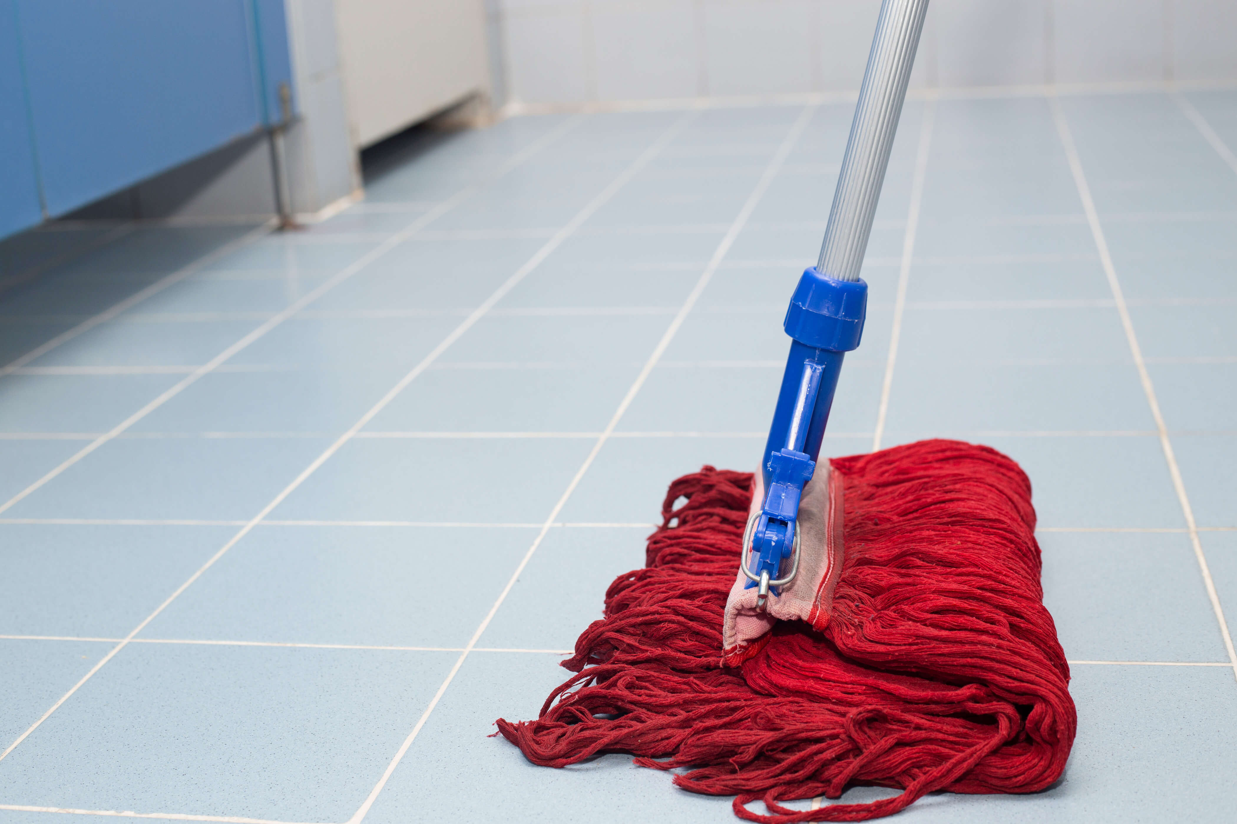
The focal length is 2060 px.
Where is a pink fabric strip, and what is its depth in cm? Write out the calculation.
Location: (807, 579)
Opposite edges: (732, 666), (839, 476)
Size in the image = sqrt((839 - 732)^2 + (666 - 476)^2) = 218 px
Real size: about 12.7 cm
Distance = focal length * real size / size in the image = 2060 * 12.7 / 218 = 120.0 cm
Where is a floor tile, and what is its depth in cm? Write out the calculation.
Location: (349, 586)
Opposite edges: (145, 630), (516, 563)
Size in the image = sqrt((516 - 145)^2 + (630 - 563)^2) = 377 px
Real size: about 25.4 cm
Distance = focal length * real size / size in the image = 2060 * 25.4 / 377 = 138.8 cm
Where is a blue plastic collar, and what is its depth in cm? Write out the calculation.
Location: (826, 311)
Opposite edges: (790, 304), (862, 320)
Size in the image = sqrt((862 - 790)^2 + (320 - 304)^2) = 74 px
Real size: about 4.3 cm
Distance = focal length * real size / size in the image = 2060 * 4.3 / 74 = 119.7 cm
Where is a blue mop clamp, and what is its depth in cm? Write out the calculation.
Location: (802, 418)
Opposite edges: (760, 603), (834, 279)
Size in the image = sqrt((834 - 760)^2 + (603 - 279)^2) = 332 px
Real size: about 19.4 cm
Distance = focal length * real size / size in the image = 2060 * 19.4 / 332 = 120.4 cm
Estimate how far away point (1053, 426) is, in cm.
159.6
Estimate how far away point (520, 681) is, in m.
1.248
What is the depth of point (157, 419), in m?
1.767
